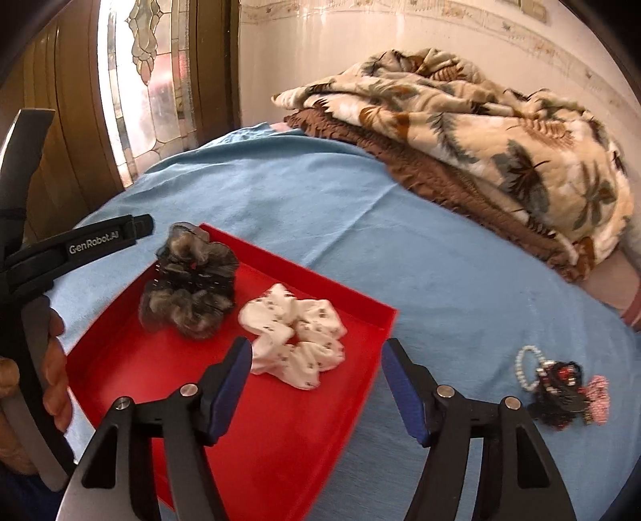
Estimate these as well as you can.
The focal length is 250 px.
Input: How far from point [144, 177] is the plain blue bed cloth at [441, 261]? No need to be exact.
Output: ~63 centimetres
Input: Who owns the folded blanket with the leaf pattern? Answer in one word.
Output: Unknown
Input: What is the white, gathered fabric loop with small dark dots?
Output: A hair scrunchie
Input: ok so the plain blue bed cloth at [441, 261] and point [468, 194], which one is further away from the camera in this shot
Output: point [468, 194]
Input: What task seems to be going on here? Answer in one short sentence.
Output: Someone seems to be using a hand-held gripper to gather hair scrunchies into a red tray.
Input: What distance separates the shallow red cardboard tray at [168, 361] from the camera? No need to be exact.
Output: ~19 centimetres
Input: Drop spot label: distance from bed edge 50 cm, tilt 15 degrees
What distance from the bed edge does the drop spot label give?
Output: 50 cm
